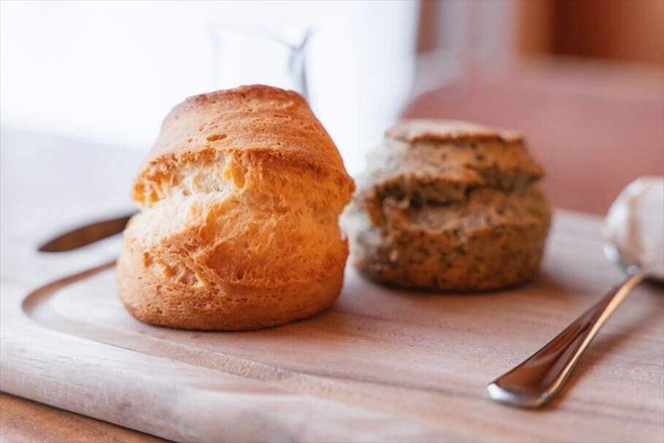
### How much distance separates the camera from the golden brown scone at column 236, row 214?
11.6 inches

### Could you work out the distance between the golden brown scone at column 236, row 214 and the spot at pixel column 331, row 166?
1.3 inches

### Along the viewing direction, how far away is the spot at pixel column 481, row 336?
12.2 inches

### Could you estimate how far the spot at pixel column 87, row 379 is from the camera?
10.8 inches

### How far is the spot at pixel column 481, row 336 from the spot at pixel column 269, row 264?
2.5 inches

